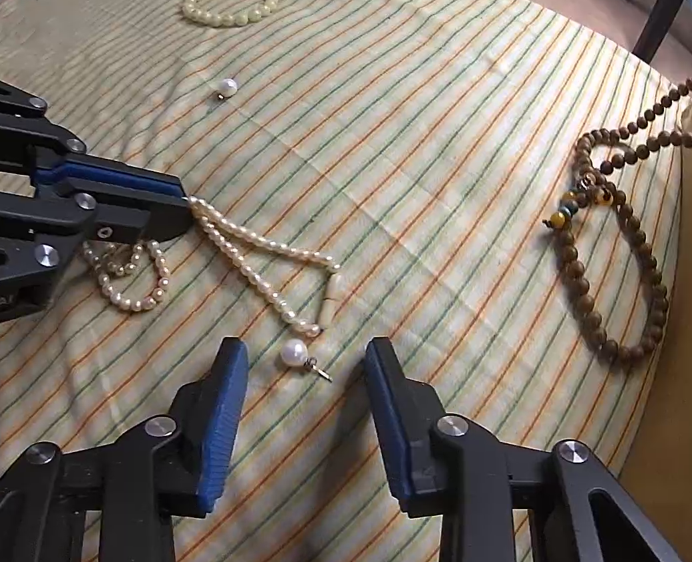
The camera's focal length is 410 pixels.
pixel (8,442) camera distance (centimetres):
10.9
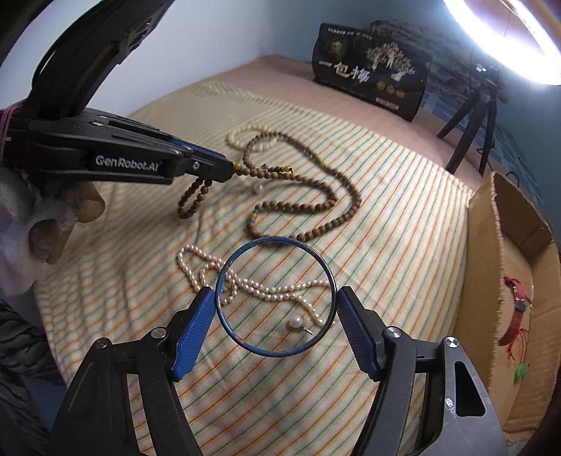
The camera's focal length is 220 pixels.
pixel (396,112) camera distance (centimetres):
31.6
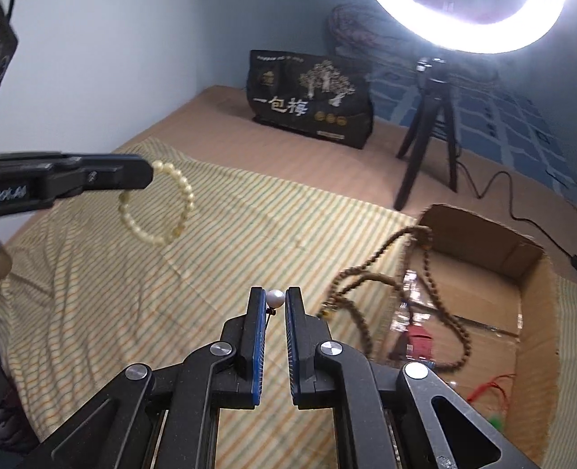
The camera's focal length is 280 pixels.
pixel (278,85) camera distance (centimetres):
44.1
